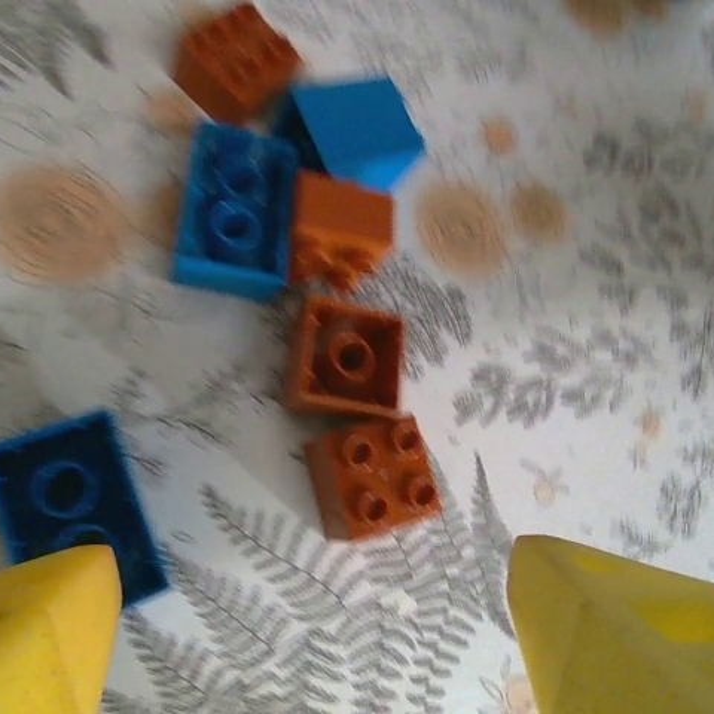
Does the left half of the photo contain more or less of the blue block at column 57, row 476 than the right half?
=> More
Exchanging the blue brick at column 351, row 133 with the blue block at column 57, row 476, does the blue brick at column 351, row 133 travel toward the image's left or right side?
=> Left
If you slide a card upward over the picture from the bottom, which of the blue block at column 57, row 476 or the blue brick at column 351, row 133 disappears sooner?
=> The blue block
